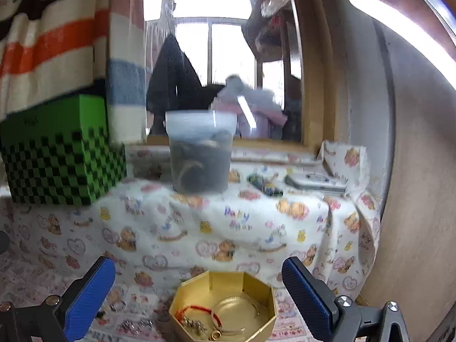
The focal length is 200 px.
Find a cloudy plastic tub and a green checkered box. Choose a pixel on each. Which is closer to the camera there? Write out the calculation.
Cloudy plastic tub: pixel (201, 136), depth ≈ 22.6 cm
Green checkered box: pixel (58, 155), depth ≈ 19.5 cm
Compare the depths: 19.5 < 22.6
Closer: green checkered box
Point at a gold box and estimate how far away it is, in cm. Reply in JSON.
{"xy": [247, 300], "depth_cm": 25.2}
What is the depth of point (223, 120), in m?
0.224
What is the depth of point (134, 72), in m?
0.232
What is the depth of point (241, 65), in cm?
39.9
